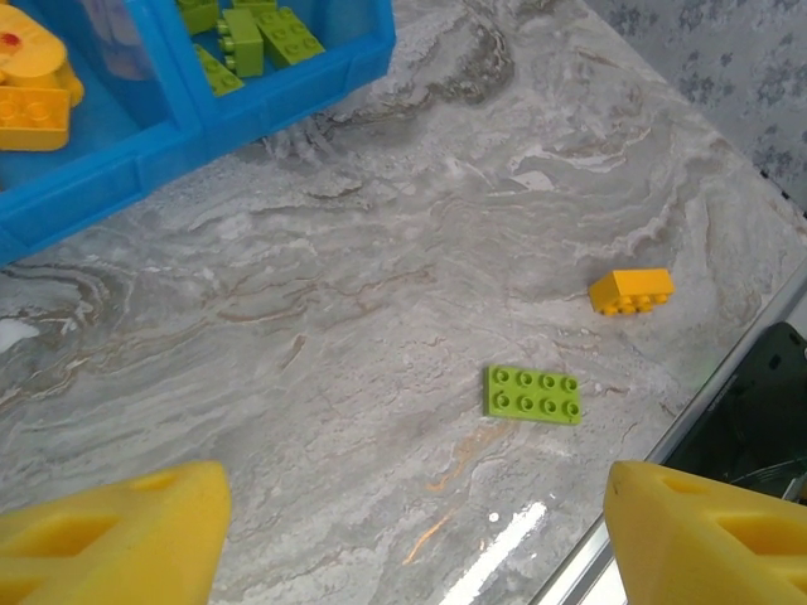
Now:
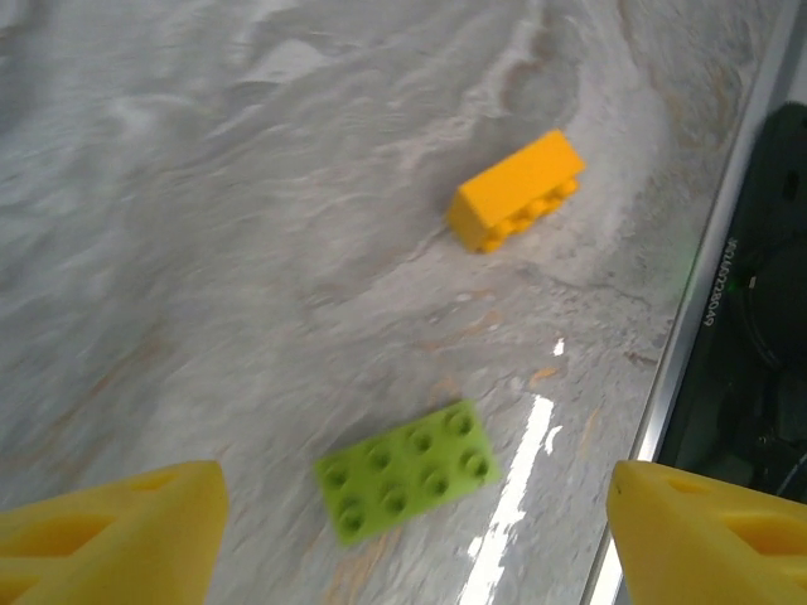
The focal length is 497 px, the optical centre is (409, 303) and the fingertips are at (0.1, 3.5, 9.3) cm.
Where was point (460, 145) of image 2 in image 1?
[606, 259]
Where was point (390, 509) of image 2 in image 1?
[523, 406]
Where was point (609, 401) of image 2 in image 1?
[644, 422]
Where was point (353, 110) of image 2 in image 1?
[558, 217]
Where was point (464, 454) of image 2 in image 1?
[567, 400]
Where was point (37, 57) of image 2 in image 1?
[420, 122]
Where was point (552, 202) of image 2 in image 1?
[649, 303]
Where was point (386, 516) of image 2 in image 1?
[519, 409]
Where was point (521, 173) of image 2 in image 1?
[643, 279]
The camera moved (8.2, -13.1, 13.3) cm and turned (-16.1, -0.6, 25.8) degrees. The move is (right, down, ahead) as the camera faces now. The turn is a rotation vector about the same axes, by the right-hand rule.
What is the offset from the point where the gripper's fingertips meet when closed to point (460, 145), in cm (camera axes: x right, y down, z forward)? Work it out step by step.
Match in image 1: (606, 259)
Lens distortion: small
Corrected for the turn = (606, 259) rotated by (16.1, 0.6, -25.8) degrees = (555, 21)
Shift in y = 21 − 145 = -124 px
Pixels from centre = 21 − 303 = -282 px
Depth = (focal length × move down − pixels from centre × move ahead) / shift = (497 × (-13.1) − (-282) × 13.3) / (-124) = (-6510.7 − (-3750.6)) / (-124) = -2760.1 / (-124) = 22.3 cm
Right of the camera = (x − centre x) × depth / focal length = (460 − 409) × 22.3 / 497 = 2.3 cm
Down from the camera = (y − centre y) × depth / focal length = (145 − 303) × 22.3 / 497 = -7.1 cm
From the fingertips = (right, down, depth) − fingertips = (2.3, -7.1, 22.3) − (0.1, 3.5, 9.3) = (2.2, -10.6, 13.0) cm
Between the fingers? no
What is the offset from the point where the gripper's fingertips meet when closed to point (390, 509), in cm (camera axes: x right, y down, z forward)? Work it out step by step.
Match in image 1: (523, 406)
Lens distortion: small
Corrected for the turn = (523, 406) rotated by (16.1, 0.6, -25.8) degrees = (530, 209)
Shift in y = 209 − 509 = -300 px
Pixels from centre = 209 − 303 = -94 px
Depth = (focal length × move down − pixels from centre × move ahead) / shift = (497 × (-13.1) − (-94) × 13.3) / (-300) = (-6510.7 − (-1250.2)) / (-300) = -5260.5 / (-300) = 17.5 cm
Right of the camera = (x − centre x) × depth / focal length = (390 − 409) × 17.5 / 497 = -0.7 cm
Down from the camera = (y − centre y) × depth / focal length = (509 − 303) × 17.5 / 497 = 7.3 cm
From the fingertips = (right, down, depth) − fingertips = (-0.7, 7.3, 17.5) − (0.1, 3.5, 9.3) = (-0.8, 3.8, 8.2) cm
Between the fingers? no
